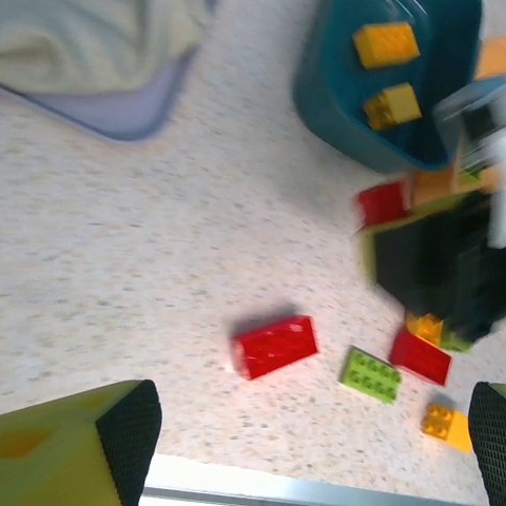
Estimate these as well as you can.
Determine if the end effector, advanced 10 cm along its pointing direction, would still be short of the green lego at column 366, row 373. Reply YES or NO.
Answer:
YES
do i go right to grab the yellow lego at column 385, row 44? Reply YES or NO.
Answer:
YES
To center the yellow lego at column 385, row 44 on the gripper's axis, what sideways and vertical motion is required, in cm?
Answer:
It's 7 cm right and 7 cm up.
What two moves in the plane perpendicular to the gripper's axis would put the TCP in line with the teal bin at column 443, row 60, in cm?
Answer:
The in-plane displacement from the gripper axis to the teal bin at column 443, row 60 amounts to 13 cm right and 6 cm up.
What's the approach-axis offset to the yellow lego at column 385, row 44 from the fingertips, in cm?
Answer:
38 cm or so.
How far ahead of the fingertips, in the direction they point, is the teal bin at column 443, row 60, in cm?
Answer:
41 cm more.
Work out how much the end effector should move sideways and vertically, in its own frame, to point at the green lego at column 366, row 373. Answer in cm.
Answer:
Move the gripper 5 cm right and 19 cm down.
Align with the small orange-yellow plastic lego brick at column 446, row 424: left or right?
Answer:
Right, as far as I can tell.
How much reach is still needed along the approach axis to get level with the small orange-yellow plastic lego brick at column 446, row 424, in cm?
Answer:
Approx. 21 cm.
